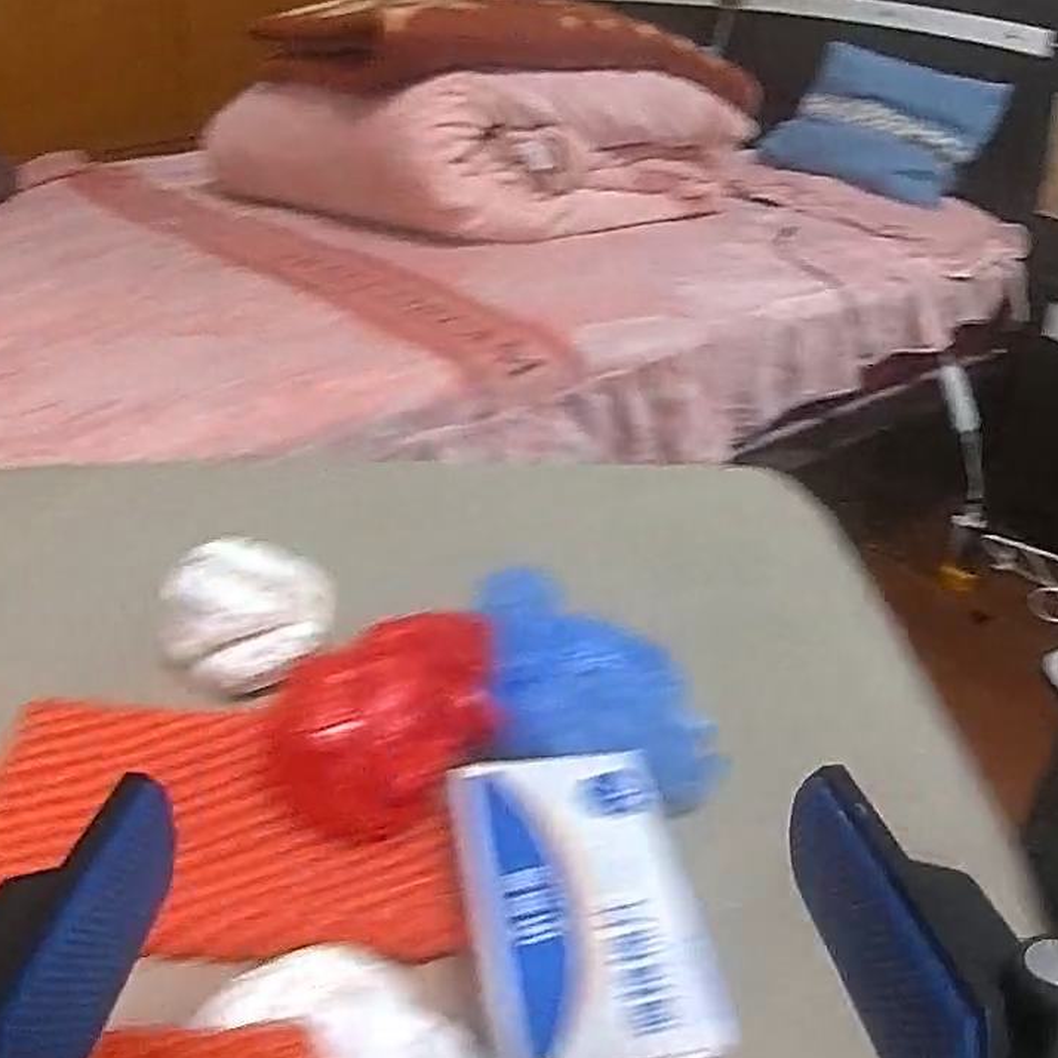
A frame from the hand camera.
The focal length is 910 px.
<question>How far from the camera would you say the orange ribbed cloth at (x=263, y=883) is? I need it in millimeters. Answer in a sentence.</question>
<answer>The orange ribbed cloth at (x=263, y=883) sits 234 millimetres from the camera.</answer>
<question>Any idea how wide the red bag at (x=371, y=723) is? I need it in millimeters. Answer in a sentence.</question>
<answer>Side to side, the width of the red bag at (x=371, y=723) is about 66 millimetres.</answer>
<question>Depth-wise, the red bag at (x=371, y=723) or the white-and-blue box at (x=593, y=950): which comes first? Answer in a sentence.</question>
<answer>Of the white-and-blue box at (x=593, y=950) and the red bag at (x=371, y=723), the one nearer the lens is the white-and-blue box.</answer>
